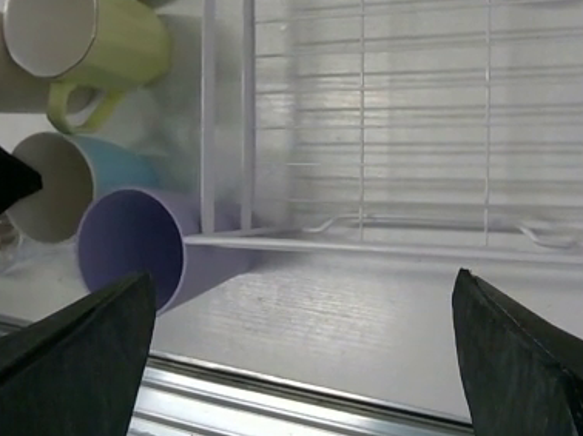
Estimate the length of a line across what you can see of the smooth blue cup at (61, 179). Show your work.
Physical size ≈ 9.2 cm
Edges: (7, 213), (116, 145)
Size in the image = √((116 - 7)² + (213 - 145)²) = 128 px
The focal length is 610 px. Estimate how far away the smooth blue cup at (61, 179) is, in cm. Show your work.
Depth = focal length · physical size / size in the image = 610 · 9.2 / 128 = 43.8 cm
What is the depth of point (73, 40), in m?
0.445
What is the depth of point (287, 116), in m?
0.486
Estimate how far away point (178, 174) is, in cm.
51.9
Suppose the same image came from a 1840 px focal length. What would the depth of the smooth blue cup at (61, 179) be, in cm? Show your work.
Depth = focal length · physical size / size in the image = 1840 · 9.2 / 128 = 132.2 cm
